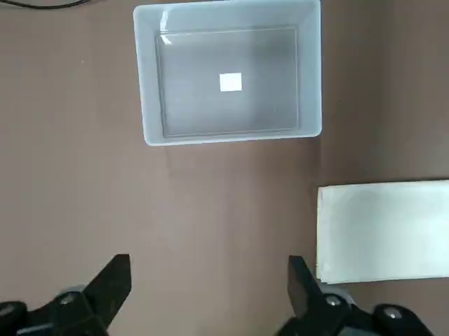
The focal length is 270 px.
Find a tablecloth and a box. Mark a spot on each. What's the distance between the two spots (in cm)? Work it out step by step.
Tablecloth: pixel (382, 232), depth ≈ 61.1 cm
Box: pixel (229, 73), depth ≈ 57.8 cm
Offset across the image ≈ 48.9 cm
Depth offset = 61.1 - 57.8 = 3.3 cm
Distance = √(offset across the image² + depth offset²) = √(48.9² + 3.3²) = 49.0 cm
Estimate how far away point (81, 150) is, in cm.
59.6
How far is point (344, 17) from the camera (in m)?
0.562
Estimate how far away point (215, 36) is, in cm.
56.6
